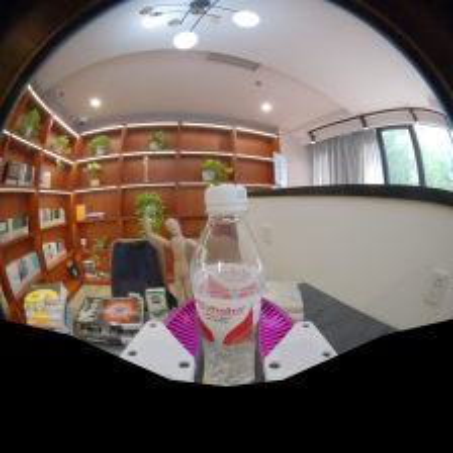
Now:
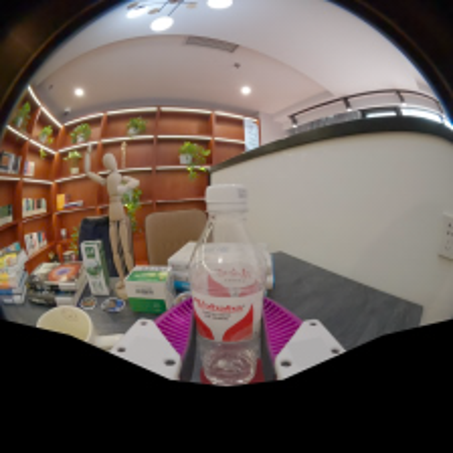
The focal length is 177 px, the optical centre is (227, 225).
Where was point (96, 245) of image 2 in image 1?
[162, 294]
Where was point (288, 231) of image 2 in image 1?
[312, 266]
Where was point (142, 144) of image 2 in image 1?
[164, 159]
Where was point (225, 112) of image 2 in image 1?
[246, 128]
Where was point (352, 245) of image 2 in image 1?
[362, 285]
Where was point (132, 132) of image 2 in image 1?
[154, 146]
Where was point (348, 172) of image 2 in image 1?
[366, 228]
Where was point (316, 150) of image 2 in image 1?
[342, 203]
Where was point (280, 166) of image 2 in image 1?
[308, 210]
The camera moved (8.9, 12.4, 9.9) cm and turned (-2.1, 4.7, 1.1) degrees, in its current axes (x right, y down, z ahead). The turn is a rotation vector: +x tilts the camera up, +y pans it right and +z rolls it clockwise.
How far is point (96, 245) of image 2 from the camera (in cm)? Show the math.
In image 1: (162, 294)
Lens distortion: too large to triangulate
Depth ≈ 31.1 cm
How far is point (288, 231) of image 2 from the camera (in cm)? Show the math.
In image 1: (312, 266)
Lens distortion: too large to triangulate
Depth ≈ 61.8 cm
